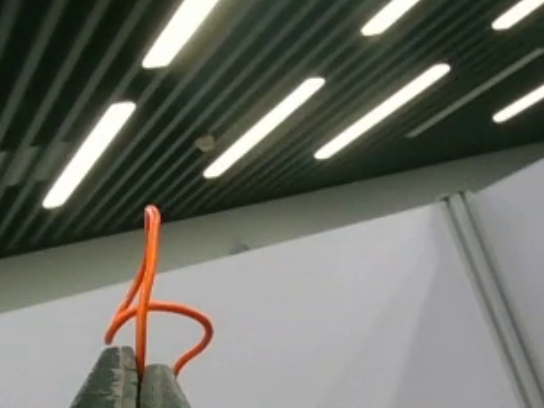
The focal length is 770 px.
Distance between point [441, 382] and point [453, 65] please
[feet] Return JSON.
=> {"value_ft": 10.1}
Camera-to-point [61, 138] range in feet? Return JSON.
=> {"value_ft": 10.3}
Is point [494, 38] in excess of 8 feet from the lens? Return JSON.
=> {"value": true}
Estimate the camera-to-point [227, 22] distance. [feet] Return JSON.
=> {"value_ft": 9.2}
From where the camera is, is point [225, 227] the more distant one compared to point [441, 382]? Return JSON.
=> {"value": true}
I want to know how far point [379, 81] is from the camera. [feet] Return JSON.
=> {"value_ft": 12.4}
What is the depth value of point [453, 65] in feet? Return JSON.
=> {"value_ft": 12.7}
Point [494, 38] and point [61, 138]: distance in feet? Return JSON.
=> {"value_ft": 6.5}
